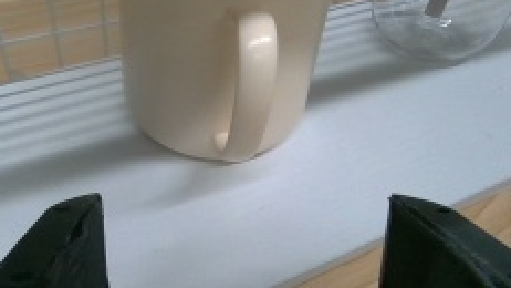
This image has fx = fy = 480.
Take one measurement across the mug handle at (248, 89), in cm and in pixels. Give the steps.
Real size ≈ 5.1 cm
Endpoints: (237, 160), (261, 11)
Apparent size = √((261 − 237)² + (160 − 11)²) = 151 px
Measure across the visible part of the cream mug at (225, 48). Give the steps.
Real size ≈ 7.5 cm
Endpoints: (122, 48), (317, 48)
Apparent size = 317 − 122 = 195 px
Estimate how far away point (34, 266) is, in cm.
7.3
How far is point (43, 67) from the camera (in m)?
0.27
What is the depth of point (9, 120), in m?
0.22
